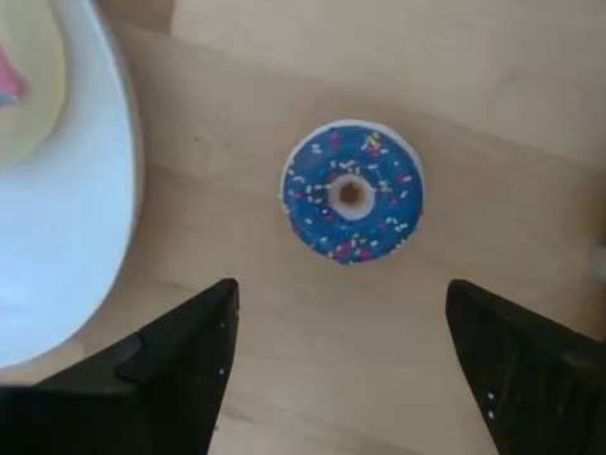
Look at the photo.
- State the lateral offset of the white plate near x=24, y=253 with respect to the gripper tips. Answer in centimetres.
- left: 13.5 centimetres
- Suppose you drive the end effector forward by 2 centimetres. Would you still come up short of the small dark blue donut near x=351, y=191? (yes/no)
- yes
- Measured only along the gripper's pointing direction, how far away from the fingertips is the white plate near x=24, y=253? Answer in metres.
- about 0.063 metres
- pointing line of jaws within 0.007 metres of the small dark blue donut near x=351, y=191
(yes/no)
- no
